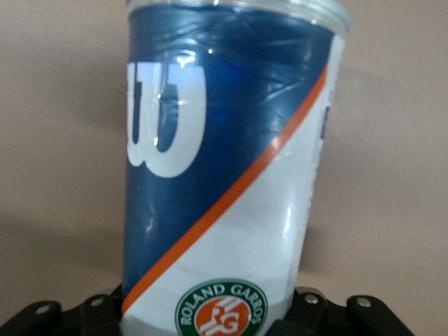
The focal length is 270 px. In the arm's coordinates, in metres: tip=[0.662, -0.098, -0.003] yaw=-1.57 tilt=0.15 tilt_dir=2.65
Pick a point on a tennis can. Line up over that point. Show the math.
Tennis can: pixel (224, 174)
Spot straight below the gripper: (208, 265)
Offset right in the image ≈ 0.015 m
Offset up in the image ≈ 0.076 m
Image right, in the arm's axes = (cos(yaw), sin(yaw)) = (cos(-1.57), sin(-1.57)) = (0.001, -1.000)
Image up, in the arm's axes = (-sin(yaw), cos(yaw)) = (1.000, 0.001)
Move = offset right × image right + offset up × image up = 0.015 × (0.001, -1.000) + 0.076 × (1.000, 0.001) = (0.076, -0.015) m
Goal = tip + move = (0.662, -0.098) + (0.076, -0.015) = (0.738, -0.113) m
Distance to move = √(0.076² + (-0.015)²) = 0.077 m
Lined up to begin with (within 0.02 m)? 0.077 ≥ 0.02, so no
